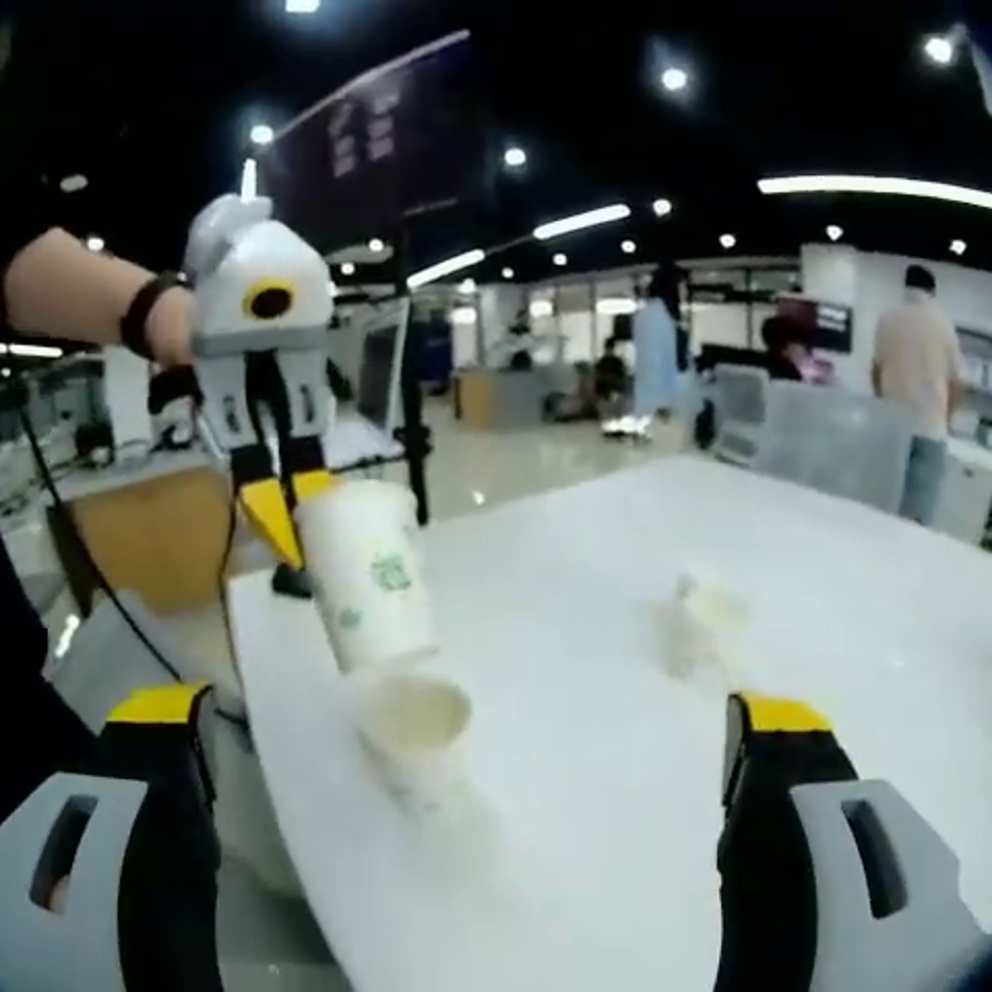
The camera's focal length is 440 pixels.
### What's the camera's distance to the white paper cup at x=358, y=528, in millimeters? Reply in plain English.
It's about 201 millimeters away.

### What's the grasp width for the white paper cup at x=358, y=528, in millimeters? Reply in plain English.
Best guess: 53 millimeters.

